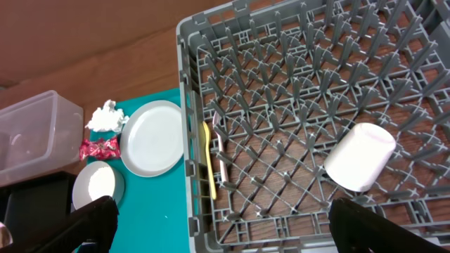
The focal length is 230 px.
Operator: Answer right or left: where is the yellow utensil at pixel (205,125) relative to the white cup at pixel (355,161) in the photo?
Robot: Left.
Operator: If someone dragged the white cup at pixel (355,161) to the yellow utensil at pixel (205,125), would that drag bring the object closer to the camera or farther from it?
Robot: Farther.
